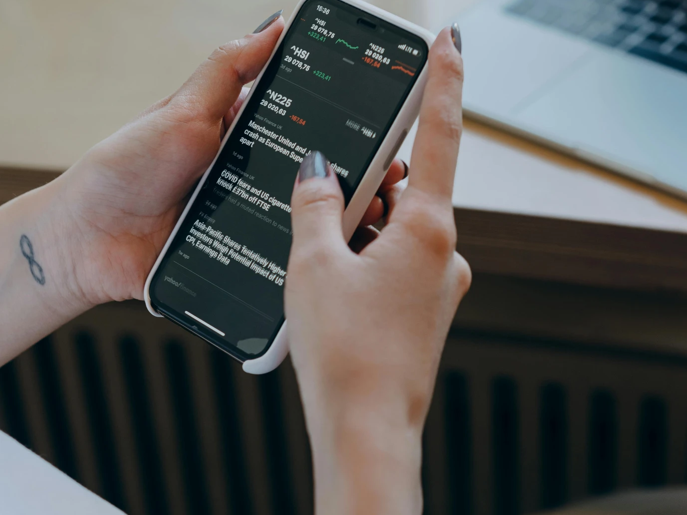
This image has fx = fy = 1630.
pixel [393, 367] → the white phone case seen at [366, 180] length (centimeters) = 11.2
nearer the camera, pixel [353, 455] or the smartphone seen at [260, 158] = pixel [353, 455]
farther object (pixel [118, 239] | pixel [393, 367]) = pixel [118, 239]
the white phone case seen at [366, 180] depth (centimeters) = 57.6
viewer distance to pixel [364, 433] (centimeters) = 46.9
